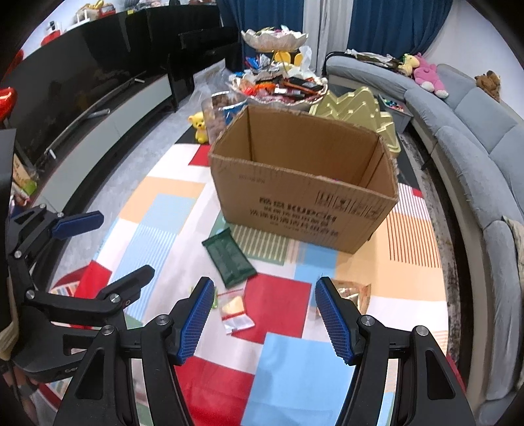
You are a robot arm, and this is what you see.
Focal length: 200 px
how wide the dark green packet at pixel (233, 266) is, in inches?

It measures about 1.9 in.

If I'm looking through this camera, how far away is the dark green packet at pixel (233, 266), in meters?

0.302 m from the camera.

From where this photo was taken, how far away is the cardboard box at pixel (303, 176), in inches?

I'd say 8.2 in.

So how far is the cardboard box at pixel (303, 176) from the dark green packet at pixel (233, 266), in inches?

Around 6.8 in.

